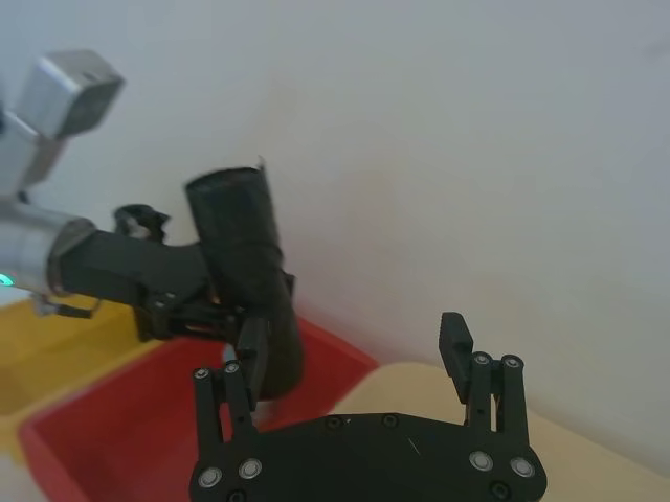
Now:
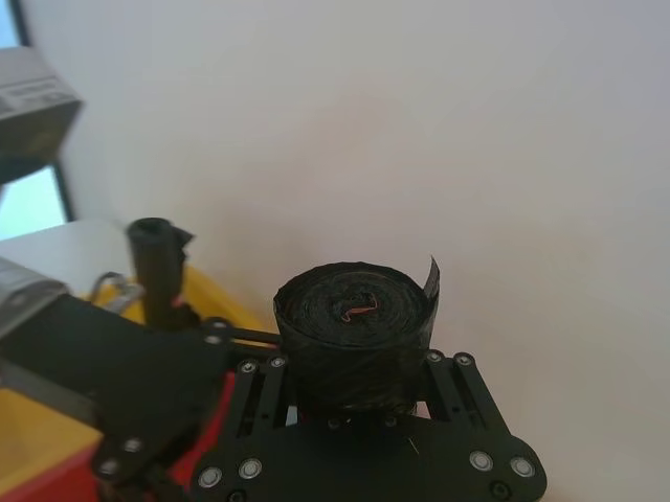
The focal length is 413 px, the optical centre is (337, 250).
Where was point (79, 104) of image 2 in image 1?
[120, 83]
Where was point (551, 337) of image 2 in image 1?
[446, 246]
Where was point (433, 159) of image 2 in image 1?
[354, 131]
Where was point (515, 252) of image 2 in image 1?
[416, 189]
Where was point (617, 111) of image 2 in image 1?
[461, 83]
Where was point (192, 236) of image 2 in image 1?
[168, 217]
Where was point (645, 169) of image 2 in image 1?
[483, 119]
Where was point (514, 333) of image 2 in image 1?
[423, 249]
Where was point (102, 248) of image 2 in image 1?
hidden
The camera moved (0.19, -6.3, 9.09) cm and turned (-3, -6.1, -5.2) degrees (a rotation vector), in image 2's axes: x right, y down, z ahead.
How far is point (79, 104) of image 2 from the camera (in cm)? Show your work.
In image 1: (120, 83)
Lens distortion: small
Corrected for the turn = (120, 83) rotated by (3, 6.1, 5.2) degrees = (185, 49)
Parallax in x = 185 − 79 = 106 px
Pixels from centre = 185 − 337 = -152 px
Depth = (focal length × move right − pixels from centre × move ahead) / parallax = (413 × 0.19 − (-152) × 9.09) / 106 = (78.47 − (-1381.68)) / 106 = 1460.15 / 106 = 13.8 cm
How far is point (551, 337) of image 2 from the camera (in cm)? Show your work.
In image 1: (446, 246)
Lens distortion: small
Corrected for the turn = (446, 246) rotated by (3, 6.1, 5.2) degrees = (496, 236)
Parallax in y = 236 − 337 = -101 px
Pixels from centre = 236 − 250 = -14 px
Depth = (focal length × move down − pixels from centre × move ahead) / parallax = (413 × (-6.3) − (-14) × 9.09) / (-101) = (-2601.9 − (-127.26)) / (-101) = -2474.64 / (-101) = 24.5 cm
